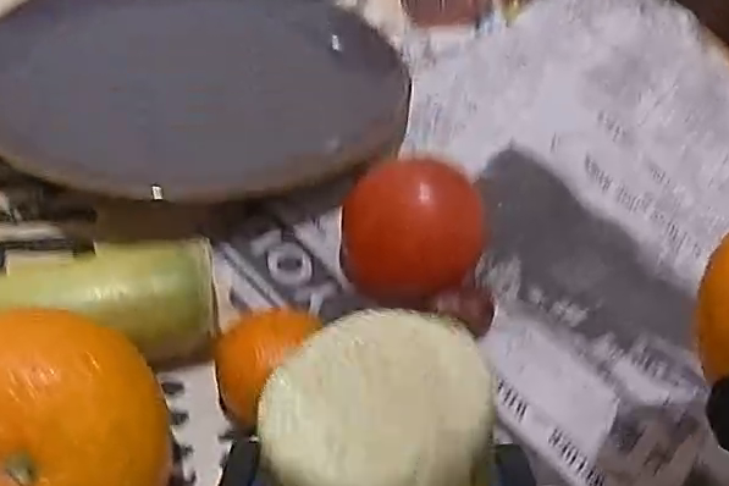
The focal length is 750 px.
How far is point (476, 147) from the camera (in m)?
0.325
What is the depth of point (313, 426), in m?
0.109
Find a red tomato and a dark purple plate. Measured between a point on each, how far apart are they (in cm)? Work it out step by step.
Red tomato: at (412, 217), depth ≈ 24.2 cm
Dark purple plate: at (174, 84), depth ≈ 31.4 cm
Gap across the image ≈ 12.0 cm
Depth gap = 31.4 − 24.2 = 7.2 cm
Total distance = √(gap across the image² + depth gap²) = √(12.0² + 7.2²) = 14.0 cm
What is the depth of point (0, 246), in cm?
24.4
